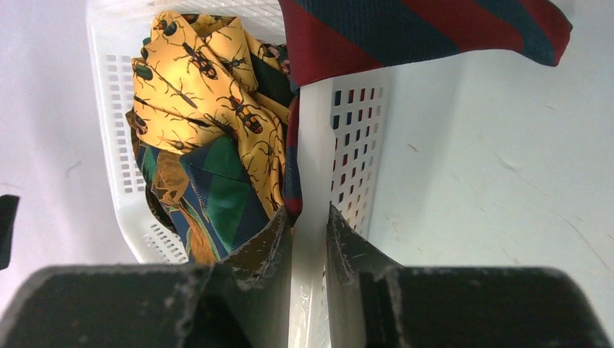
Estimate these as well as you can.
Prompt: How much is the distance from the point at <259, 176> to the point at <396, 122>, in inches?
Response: 3.7 inches

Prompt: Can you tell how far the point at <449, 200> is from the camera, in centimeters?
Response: 18.5 centimeters

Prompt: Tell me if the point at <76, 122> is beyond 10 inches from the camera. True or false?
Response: True

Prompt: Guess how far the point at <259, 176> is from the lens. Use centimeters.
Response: 18.3 centimeters

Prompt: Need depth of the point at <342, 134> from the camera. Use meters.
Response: 0.150 meters

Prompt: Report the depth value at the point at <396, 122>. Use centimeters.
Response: 20.1 centimeters

